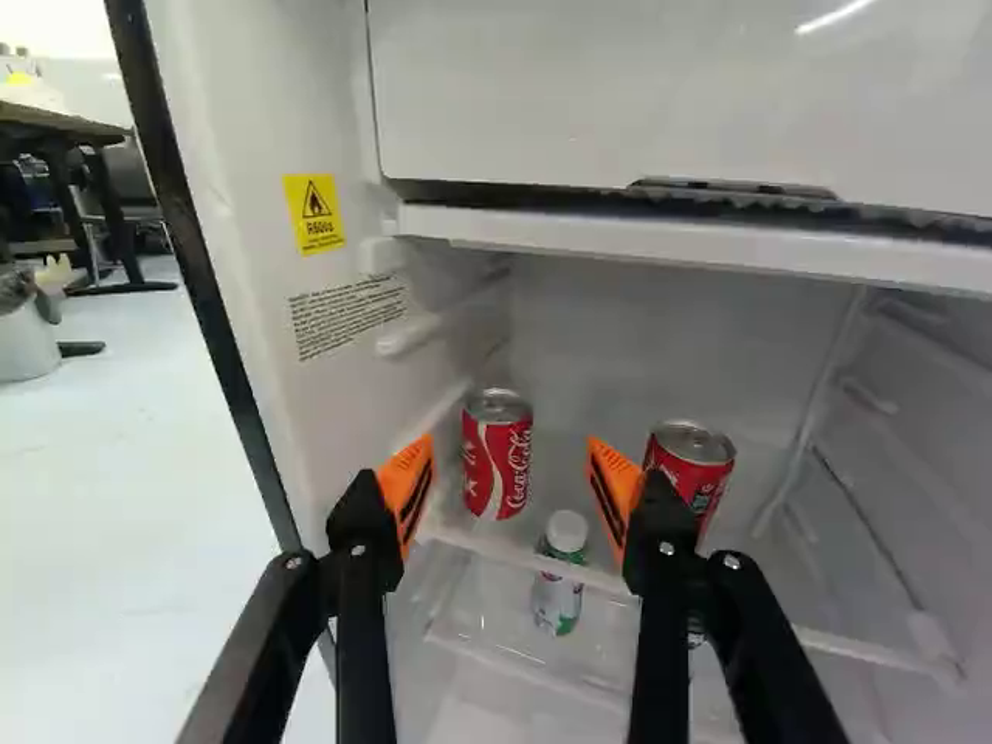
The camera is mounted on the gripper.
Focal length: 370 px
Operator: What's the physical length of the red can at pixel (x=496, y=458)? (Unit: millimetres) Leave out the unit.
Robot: 112
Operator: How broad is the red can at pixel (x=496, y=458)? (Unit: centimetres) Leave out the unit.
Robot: 5.6
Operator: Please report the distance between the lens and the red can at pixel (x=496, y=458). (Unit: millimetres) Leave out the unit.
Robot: 289
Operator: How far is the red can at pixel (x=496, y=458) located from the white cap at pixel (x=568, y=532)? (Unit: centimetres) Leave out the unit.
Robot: 12.5
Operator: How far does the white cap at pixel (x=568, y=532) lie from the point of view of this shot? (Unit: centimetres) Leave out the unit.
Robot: 35.5
